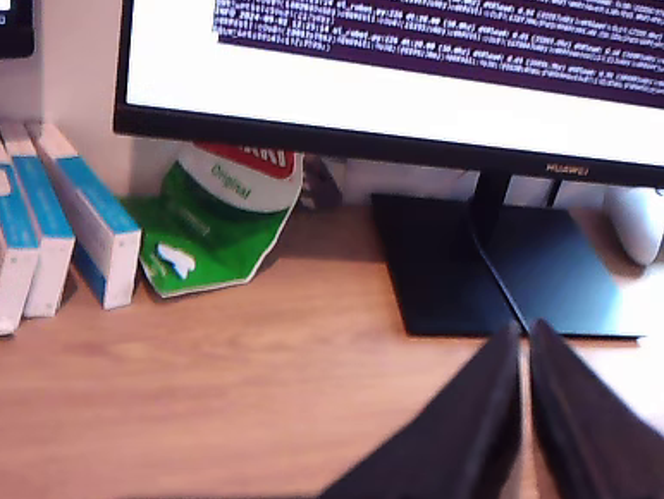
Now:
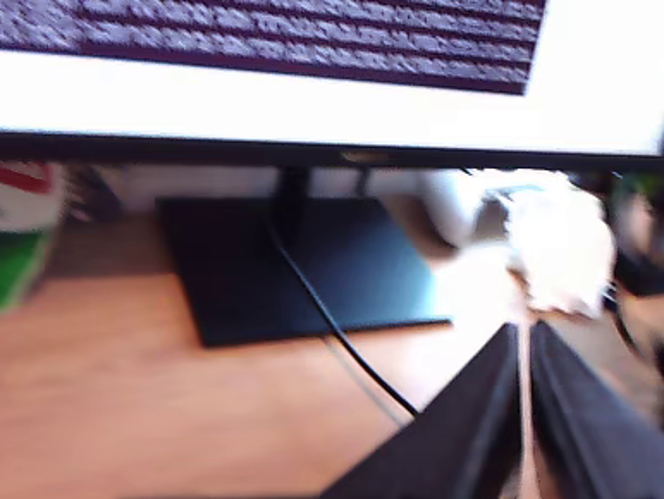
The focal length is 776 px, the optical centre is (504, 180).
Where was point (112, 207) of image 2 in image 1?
[334, 197]
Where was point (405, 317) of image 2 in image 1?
[589, 329]
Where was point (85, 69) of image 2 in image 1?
[330, 69]
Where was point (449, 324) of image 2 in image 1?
[634, 342]
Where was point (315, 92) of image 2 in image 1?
[526, 102]
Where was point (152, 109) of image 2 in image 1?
[383, 110]
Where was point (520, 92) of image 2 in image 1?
out of view
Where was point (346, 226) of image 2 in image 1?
[536, 235]
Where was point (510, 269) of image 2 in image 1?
out of view
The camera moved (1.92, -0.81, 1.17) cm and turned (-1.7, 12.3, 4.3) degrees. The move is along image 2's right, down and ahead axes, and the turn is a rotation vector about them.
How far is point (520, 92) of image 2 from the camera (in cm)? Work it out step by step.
Match in image 1: out of view, so can't triangulate
Depth ≈ 56.3 cm
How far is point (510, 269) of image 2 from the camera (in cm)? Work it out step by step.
Match in image 1: out of view, so can't triangulate
Depth ≈ 68.1 cm
